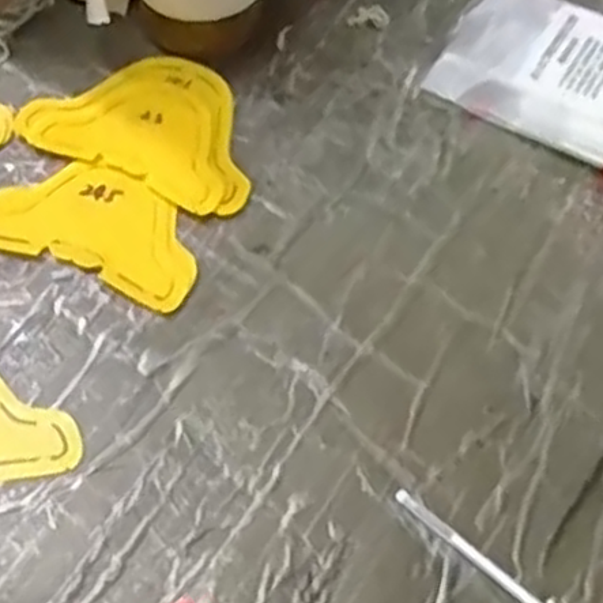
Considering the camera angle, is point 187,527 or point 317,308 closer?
point 187,527

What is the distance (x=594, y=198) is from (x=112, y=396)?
0.286m

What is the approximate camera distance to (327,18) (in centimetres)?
58.7

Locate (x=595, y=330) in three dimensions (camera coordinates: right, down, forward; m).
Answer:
(0.149, 0.014, 0.483)

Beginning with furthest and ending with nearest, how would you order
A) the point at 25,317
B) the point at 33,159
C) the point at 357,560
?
the point at 33,159 → the point at 25,317 → the point at 357,560

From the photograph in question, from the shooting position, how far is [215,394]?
1.475ft

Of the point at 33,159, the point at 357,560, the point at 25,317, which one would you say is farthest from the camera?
the point at 33,159

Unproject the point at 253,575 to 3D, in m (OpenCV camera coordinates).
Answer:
(-0.022, 0.119, 0.406)

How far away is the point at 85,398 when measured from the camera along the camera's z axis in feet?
1.459

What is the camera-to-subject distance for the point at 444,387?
46.0 cm

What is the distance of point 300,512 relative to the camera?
1.384 ft

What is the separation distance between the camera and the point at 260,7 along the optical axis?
58.4 cm

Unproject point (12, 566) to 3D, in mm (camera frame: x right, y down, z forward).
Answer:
(-127, 117, 398)

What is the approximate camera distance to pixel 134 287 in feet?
1.553

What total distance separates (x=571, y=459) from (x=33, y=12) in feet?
1.366

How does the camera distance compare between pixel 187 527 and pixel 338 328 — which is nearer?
pixel 187 527

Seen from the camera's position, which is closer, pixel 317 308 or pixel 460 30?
pixel 317 308

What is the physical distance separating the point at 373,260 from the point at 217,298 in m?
0.087

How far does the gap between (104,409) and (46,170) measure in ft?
0.509

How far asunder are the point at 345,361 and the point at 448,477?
0.243 feet

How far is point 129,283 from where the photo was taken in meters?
0.474

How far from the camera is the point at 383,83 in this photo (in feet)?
1.848

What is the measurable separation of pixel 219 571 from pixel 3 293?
18.4 cm
